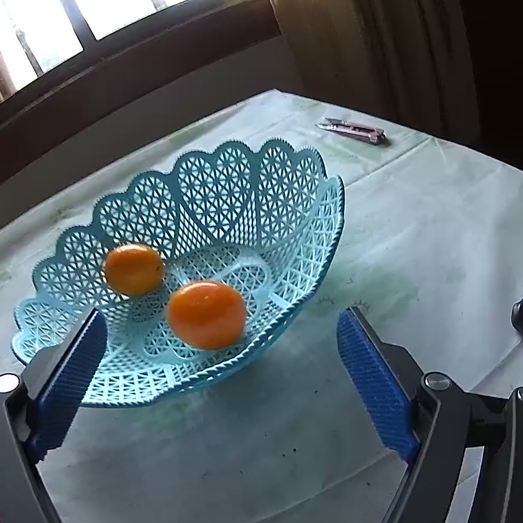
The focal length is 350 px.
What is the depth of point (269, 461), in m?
0.122
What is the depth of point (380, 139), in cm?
29.1
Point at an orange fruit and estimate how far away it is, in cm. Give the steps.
Position in the image: (205, 313)
Opposite edges: (166, 315), (245, 315)
Apparent size = 245 − 166 = 79 px
Actual size ≈ 4.2 cm
Distance from the camera = focal length × actual size / apparent size = 350 × 4.2 / 79 = 18.6 cm
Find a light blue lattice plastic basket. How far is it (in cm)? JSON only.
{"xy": [255, 221], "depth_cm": 25.0}
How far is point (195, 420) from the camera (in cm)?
15.3
